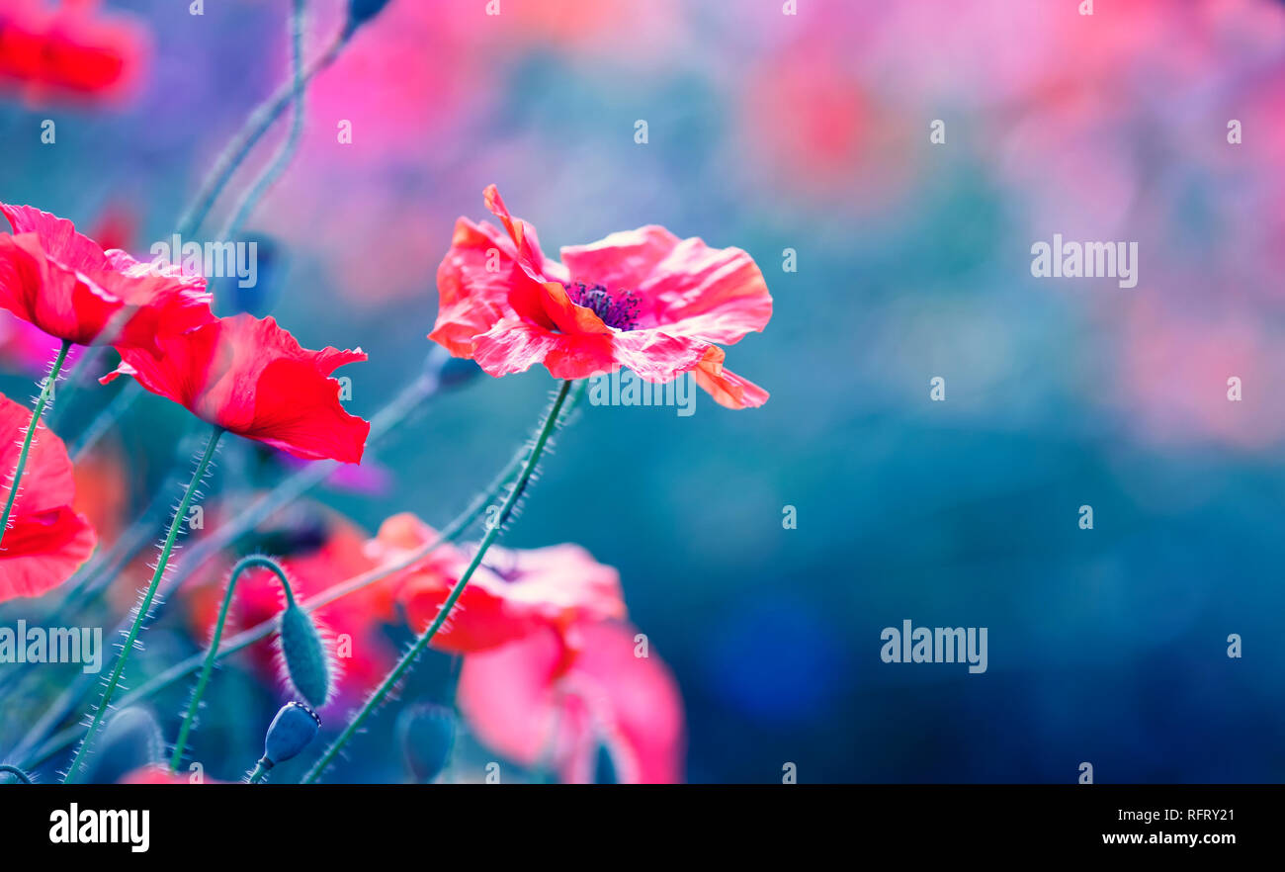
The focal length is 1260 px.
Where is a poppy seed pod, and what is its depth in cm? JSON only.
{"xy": [304, 656], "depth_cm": 25.5}
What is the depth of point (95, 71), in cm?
40.8
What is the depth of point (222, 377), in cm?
23.6
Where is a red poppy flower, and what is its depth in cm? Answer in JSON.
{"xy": [599, 304], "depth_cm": 29.4}
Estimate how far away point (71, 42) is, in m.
0.40
